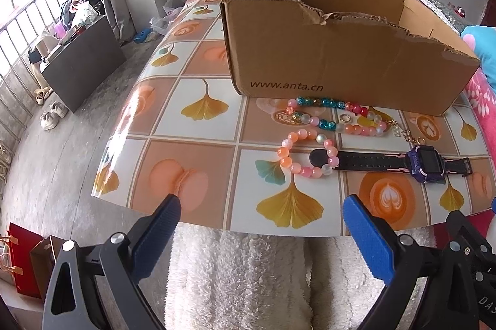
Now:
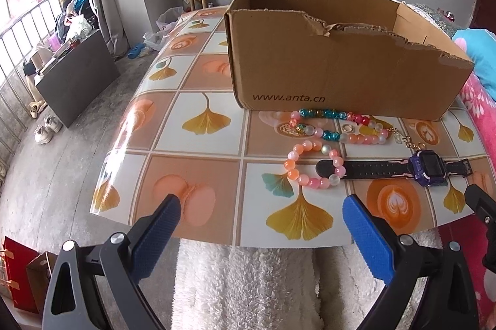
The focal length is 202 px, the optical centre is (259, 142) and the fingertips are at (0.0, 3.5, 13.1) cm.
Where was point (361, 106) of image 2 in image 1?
[359, 96]
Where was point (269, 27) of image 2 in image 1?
[265, 15]
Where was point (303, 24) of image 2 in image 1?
[299, 13]
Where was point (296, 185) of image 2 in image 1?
[288, 173]
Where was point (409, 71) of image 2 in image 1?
[410, 63]
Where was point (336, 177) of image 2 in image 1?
[329, 167]
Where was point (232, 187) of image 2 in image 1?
[225, 173]
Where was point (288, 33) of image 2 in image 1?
[284, 21]
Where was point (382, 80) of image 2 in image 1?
[381, 72]
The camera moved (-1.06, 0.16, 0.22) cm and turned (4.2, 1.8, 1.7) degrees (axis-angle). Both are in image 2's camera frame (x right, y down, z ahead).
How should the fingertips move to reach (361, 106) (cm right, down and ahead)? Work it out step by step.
Same point in image 1: (359, 96)
Lens distortion: noticeable, but triangulation still works here
Without the rotation = (359, 96) rotated by (-4.2, -1.8, -1.7) degrees = (349, 109)
Shift in x = 349 - 361 = -12 px
Pixels from centre = 349 - 259 = 90 px
Depth = (focal length * move right - pixels from centre * move ahead) / shift = (202 * (-1.06) - 90 * 0.22) / (-12) = (-214.12 - 19.8) / (-12) = -233.92 / (-12) = 19.5 cm
Right of the camera ≈ 11.0 cm
Down from the camera ≈ -3.9 cm
From the fingertips = (right, down, depth) - fingertips = (11.0, -3.9, 19.5) - (0.0, 3.5, 13.1) = (11.0, -7.4, 6.4) cm
Would the fingertips close on that exact spot? no
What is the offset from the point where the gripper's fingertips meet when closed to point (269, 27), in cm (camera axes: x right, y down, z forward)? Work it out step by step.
Same point in image 1: (265, 15)
Lens distortion: too large to triangulate
Estimated depth ≈ 13.5 cm
Right of the camera ≈ 0.8 cm
Down from the camera ≈ -8.7 cm
From the fingertips = (right, down, depth) - fingertips = (0.8, -8.7, 13.5) - (0.0, 3.5, 13.1) = (0.8, -12.2, 0.4) cm
Would the fingertips close on that exact spot? no
